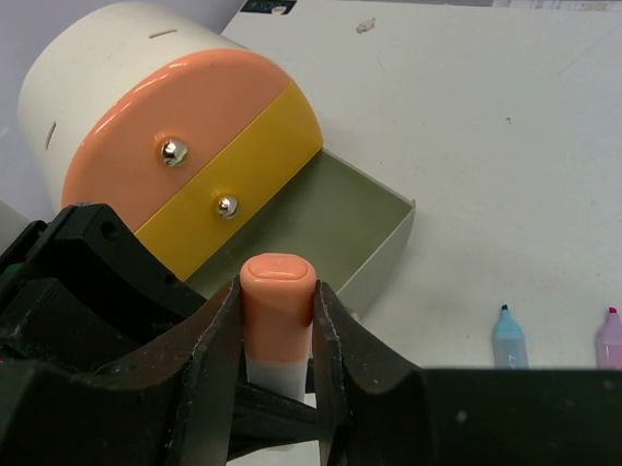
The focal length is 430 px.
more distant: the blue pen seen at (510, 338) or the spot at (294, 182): the spot at (294, 182)
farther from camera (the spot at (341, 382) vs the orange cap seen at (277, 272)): the orange cap seen at (277, 272)
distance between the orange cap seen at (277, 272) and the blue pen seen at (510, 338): 12 inches
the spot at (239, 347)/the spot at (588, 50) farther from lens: the spot at (588, 50)
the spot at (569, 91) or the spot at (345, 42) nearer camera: the spot at (569, 91)
